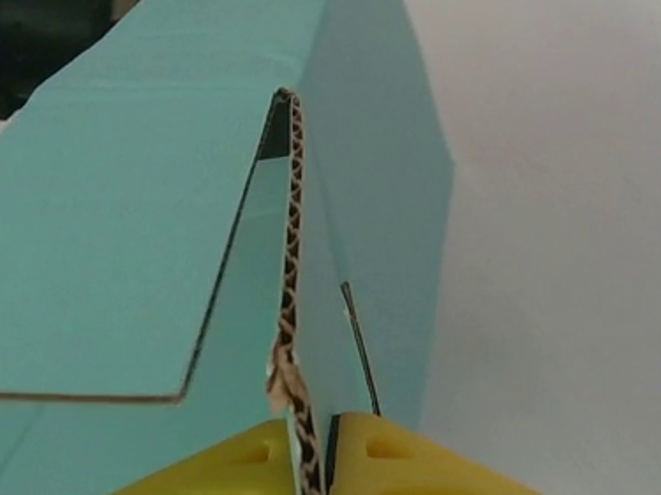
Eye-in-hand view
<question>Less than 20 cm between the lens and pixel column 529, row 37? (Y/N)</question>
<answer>N</answer>
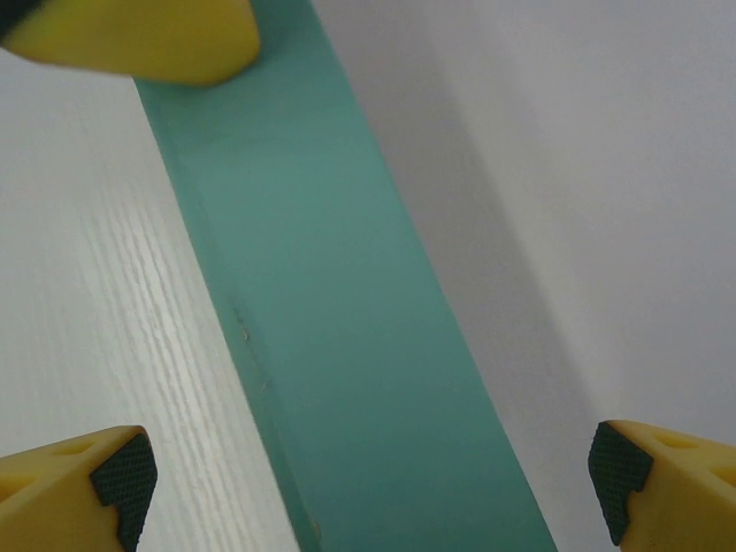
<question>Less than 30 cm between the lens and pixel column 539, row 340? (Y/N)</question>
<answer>Y</answer>
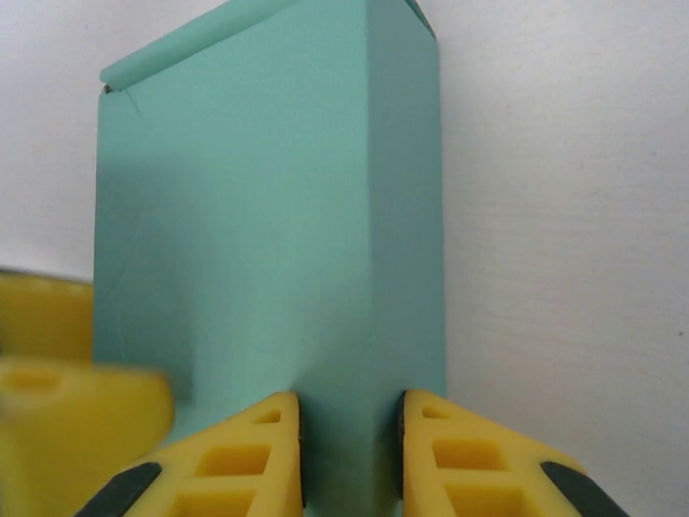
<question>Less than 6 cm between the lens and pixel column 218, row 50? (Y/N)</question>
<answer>N</answer>
